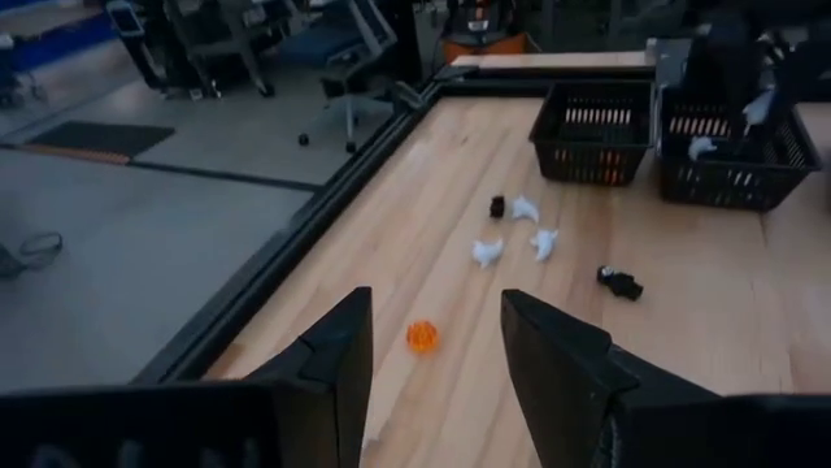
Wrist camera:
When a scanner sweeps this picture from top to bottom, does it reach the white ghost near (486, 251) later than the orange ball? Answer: no
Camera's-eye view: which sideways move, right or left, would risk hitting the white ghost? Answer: right
